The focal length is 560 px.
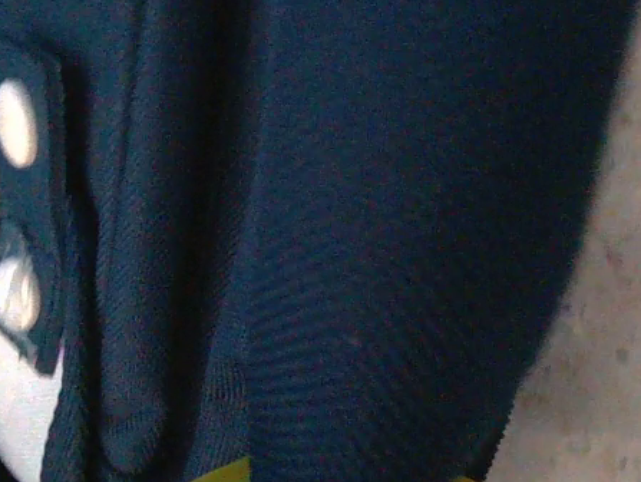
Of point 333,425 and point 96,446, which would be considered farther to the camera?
point 96,446

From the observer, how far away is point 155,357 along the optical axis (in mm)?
113

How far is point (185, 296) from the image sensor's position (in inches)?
4.60

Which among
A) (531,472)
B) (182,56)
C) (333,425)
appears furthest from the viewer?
(531,472)

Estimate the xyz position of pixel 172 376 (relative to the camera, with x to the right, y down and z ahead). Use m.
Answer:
(-0.031, 0.028, 0.116)

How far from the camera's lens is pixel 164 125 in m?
0.110

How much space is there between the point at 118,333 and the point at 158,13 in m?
0.063

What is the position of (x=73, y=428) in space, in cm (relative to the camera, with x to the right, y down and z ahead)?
(-5.1, 3.8, 11.4)

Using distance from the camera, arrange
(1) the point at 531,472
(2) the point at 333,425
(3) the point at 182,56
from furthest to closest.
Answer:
1. (1) the point at 531,472
2. (3) the point at 182,56
3. (2) the point at 333,425

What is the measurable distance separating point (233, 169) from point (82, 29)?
0.044 metres

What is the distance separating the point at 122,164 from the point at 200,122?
18 mm

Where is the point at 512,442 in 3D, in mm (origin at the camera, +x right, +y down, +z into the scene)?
(46, 48, 133)

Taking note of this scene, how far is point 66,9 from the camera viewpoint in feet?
0.397

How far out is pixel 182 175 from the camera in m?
0.113

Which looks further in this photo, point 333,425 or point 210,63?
point 210,63

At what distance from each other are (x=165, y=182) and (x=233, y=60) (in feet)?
0.094

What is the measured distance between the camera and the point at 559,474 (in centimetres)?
12.8

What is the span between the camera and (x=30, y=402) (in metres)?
0.122

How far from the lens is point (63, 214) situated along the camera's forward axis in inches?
4.62

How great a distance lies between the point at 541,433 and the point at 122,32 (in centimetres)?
12.7

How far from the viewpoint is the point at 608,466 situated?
123 mm

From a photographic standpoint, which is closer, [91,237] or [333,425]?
[333,425]

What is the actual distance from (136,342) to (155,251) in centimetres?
1.9
